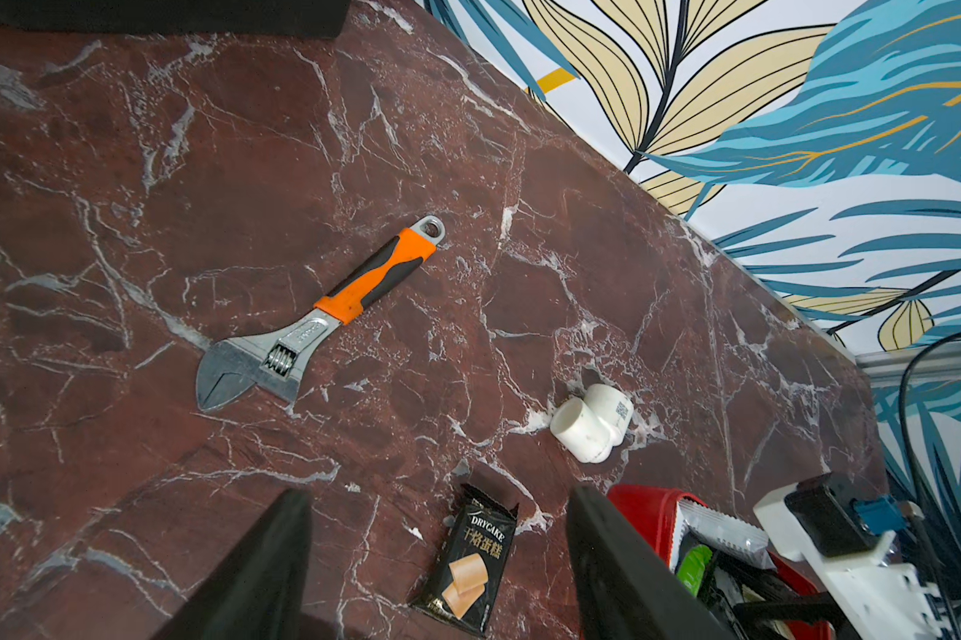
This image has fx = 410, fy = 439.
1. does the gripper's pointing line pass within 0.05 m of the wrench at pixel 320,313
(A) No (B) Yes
(A)
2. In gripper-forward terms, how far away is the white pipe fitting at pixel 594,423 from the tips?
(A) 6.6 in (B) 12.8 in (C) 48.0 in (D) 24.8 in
(A)
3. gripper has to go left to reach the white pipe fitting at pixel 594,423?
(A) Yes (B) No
(B)
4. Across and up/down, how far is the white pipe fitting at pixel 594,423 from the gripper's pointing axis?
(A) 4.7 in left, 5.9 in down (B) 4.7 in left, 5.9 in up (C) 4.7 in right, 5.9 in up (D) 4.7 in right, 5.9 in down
(D)
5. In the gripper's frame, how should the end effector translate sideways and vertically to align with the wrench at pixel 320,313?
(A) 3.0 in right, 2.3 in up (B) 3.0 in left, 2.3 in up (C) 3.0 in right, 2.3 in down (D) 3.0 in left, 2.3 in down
(D)
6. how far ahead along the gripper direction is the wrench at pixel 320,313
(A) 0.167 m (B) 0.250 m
(A)
